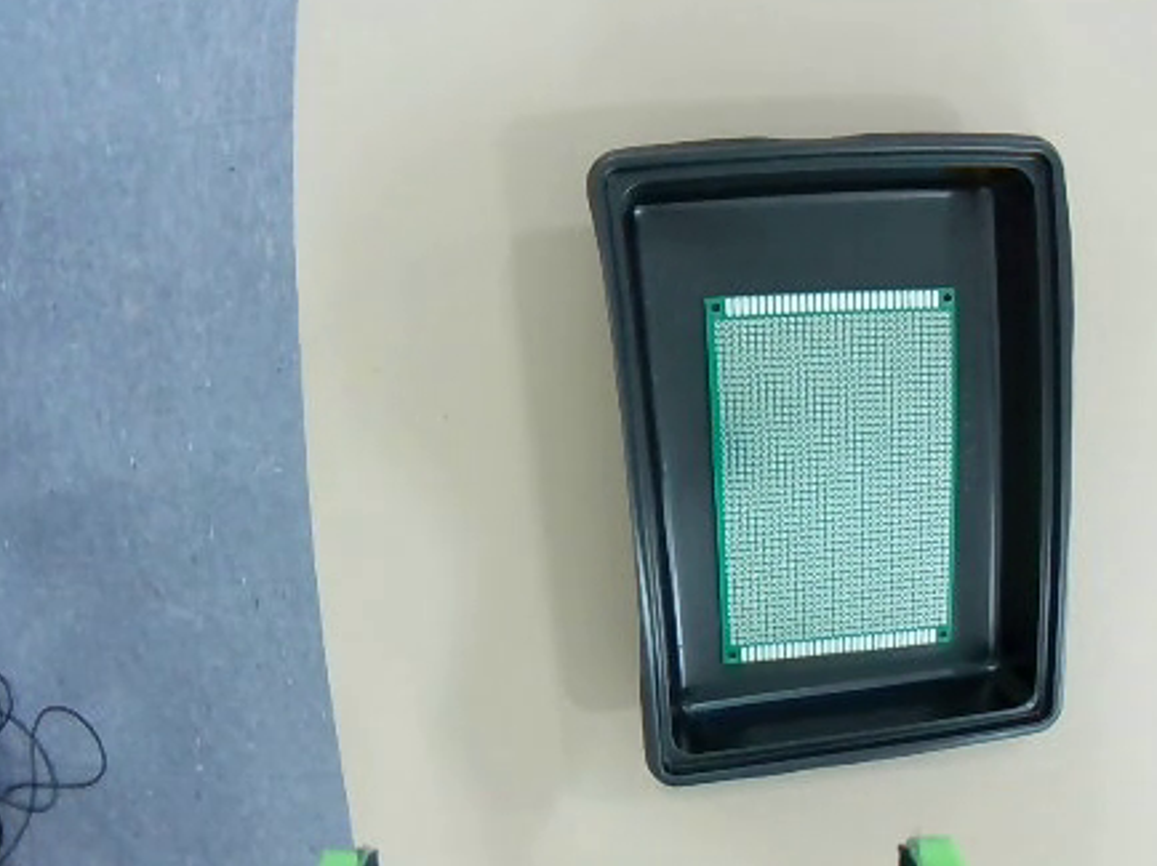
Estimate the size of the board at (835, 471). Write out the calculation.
Physical size ≈ 11.9 cm
Edge pixels: (830, 291), (842, 653)
Size in the image = √((842 − 830)² + (653 − 291)²) = 362 px
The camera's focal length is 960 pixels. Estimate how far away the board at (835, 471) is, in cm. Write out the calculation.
Depth = focal length × physical size / size in the image = 960 × 11.9 / 362 = 31.6 cm
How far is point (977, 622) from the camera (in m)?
0.317
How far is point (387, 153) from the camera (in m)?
0.264
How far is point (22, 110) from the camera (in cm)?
98.8
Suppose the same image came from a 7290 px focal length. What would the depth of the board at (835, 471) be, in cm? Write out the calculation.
Depth = focal length × physical size / size in the image = 7290 × 11.9 / 362 = 239.6 cm
